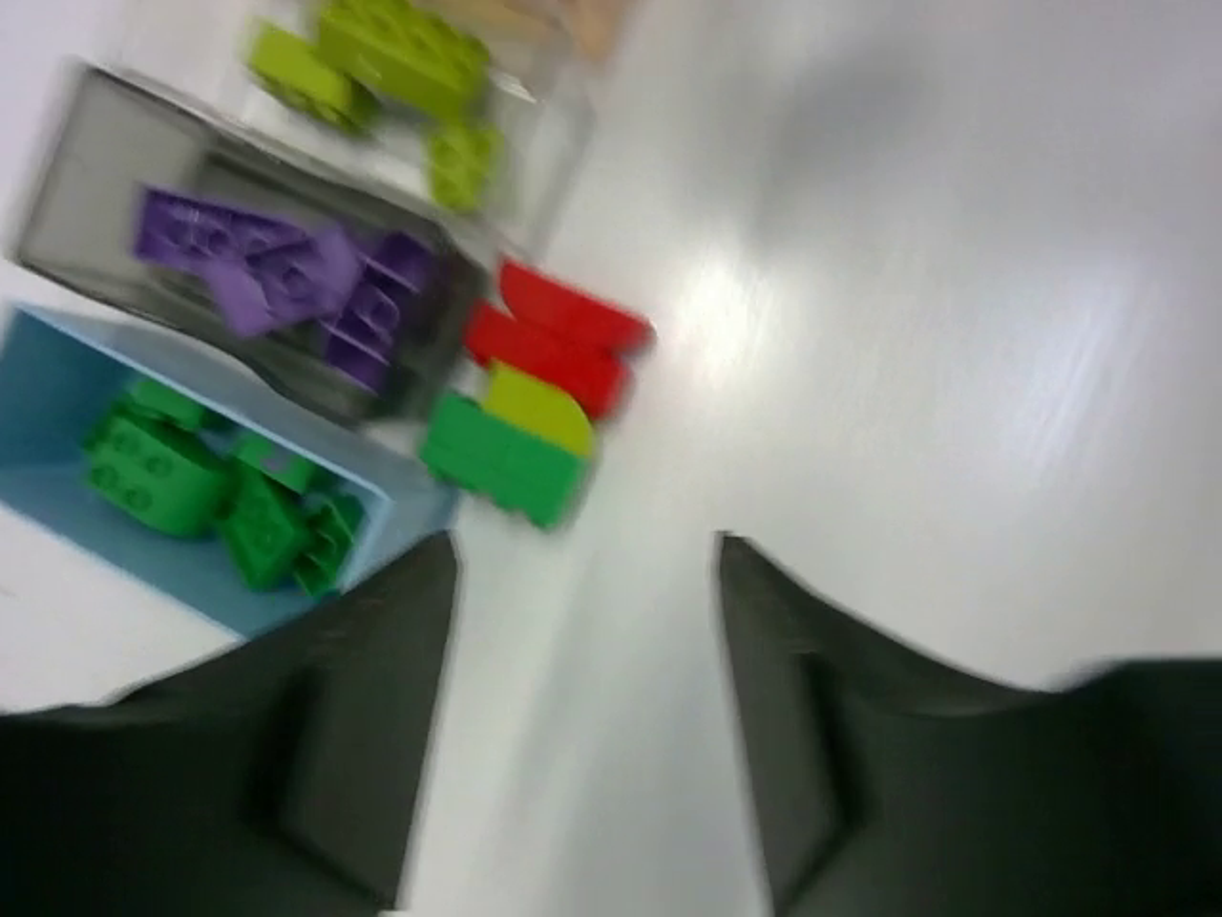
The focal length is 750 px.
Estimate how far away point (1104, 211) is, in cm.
28.6
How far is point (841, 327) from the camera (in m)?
0.301
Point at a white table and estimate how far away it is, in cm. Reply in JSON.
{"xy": [917, 344], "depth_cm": 29.7}
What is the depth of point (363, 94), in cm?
30.7
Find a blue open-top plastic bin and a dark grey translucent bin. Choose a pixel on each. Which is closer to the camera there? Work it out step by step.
Blue open-top plastic bin: pixel (390, 518), depth ≈ 25.7 cm
Dark grey translucent bin: pixel (77, 211), depth ≈ 29.1 cm
Depths: 25.7 < 29.1
Answer: blue open-top plastic bin
